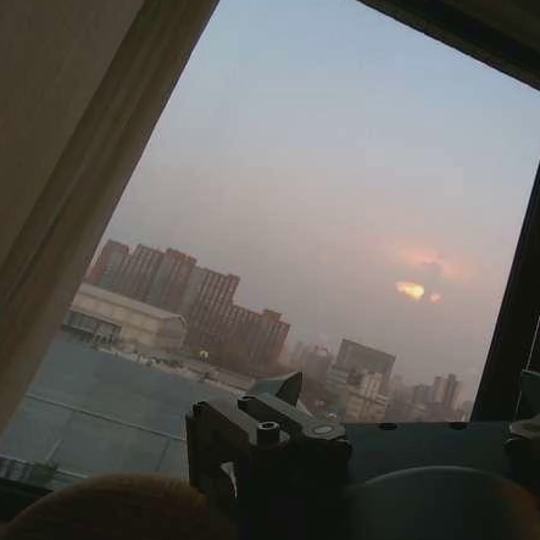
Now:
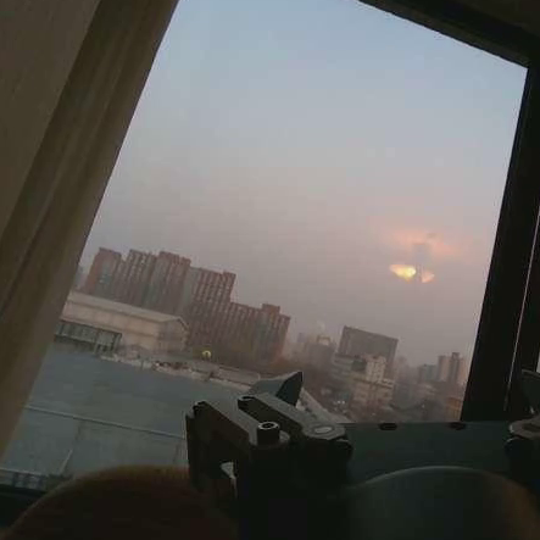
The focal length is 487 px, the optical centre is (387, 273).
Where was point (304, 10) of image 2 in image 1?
[338, 19]
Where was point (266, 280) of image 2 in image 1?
[274, 287]
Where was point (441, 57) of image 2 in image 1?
[471, 78]
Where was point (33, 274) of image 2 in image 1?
[43, 262]
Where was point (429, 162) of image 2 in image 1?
[449, 182]
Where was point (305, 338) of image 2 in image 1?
[303, 347]
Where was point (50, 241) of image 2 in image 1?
[63, 230]
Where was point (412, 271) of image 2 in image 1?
[419, 290]
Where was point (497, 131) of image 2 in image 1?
[520, 157]
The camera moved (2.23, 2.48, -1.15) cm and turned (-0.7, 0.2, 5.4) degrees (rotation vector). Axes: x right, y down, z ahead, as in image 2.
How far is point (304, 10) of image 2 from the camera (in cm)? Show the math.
Match in image 1: (338, 19)
Lens distortion: small
Corrected for the turn = (338, 19) rotated by (0.7, -0.2, -5.4) degrees = (312, 17)
Parallax in x = 312 - 304 = 8 px, too small to triangulate
Depth by eye ≈ 118.1 cm
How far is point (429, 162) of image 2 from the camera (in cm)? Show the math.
Match in image 1: (449, 182)
Lens distortion: small
Corrected for the turn = (449, 182) rotated by (0.7, -0.2, -5.4) degrees = (438, 171)
Parallax in x = 438 - 429 = 9 px, too small to triangulate
Depth by eye ≈ 124.6 cm
